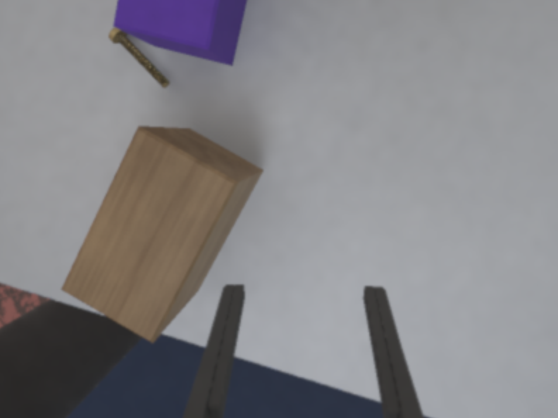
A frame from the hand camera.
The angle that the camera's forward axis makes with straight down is 13°.
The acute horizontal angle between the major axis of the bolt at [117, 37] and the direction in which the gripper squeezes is 46°.
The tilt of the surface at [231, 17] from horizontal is 90°.
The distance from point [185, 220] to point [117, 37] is 112 mm.
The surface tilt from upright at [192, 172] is 90°.
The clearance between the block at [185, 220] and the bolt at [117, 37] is 24 mm.
